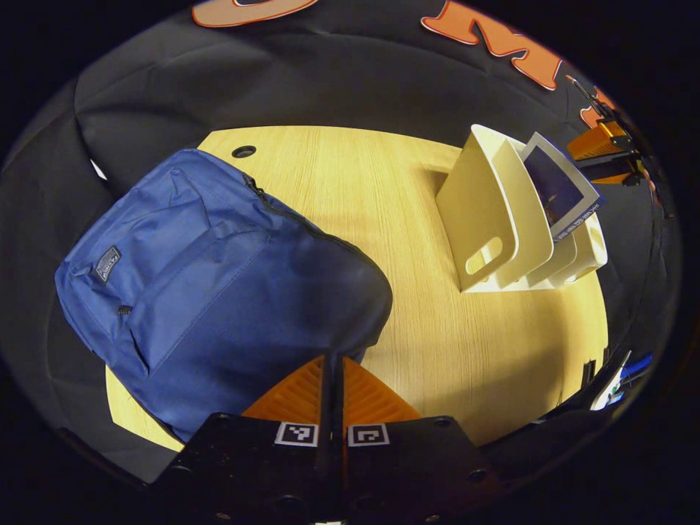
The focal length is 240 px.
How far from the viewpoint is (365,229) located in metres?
0.363

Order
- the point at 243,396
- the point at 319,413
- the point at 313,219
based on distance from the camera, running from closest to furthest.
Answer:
1. the point at 319,413
2. the point at 243,396
3. the point at 313,219

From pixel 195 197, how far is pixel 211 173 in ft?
0.157

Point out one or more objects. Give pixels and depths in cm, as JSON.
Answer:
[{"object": "cream bookshelf", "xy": [511, 226], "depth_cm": 22.3}, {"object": "blue schoolbag", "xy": [205, 284], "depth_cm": 21.4}]

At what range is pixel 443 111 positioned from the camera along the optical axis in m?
0.447

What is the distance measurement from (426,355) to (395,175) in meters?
0.384

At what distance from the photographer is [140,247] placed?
0.190 meters

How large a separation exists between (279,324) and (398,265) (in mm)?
196

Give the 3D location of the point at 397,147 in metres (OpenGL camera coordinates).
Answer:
(0.126, 0.325, -0.511)

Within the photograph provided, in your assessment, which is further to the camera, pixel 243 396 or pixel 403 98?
pixel 403 98

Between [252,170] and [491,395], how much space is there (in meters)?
0.624

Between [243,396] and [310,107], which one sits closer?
[243,396]

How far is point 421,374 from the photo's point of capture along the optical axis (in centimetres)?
26.1

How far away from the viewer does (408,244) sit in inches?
14.20

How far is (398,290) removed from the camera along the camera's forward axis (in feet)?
1.041

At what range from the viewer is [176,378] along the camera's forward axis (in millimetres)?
161

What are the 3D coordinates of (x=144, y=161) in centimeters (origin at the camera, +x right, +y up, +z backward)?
(-57.7, 34.3, -40.9)

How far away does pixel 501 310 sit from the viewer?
1.066ft
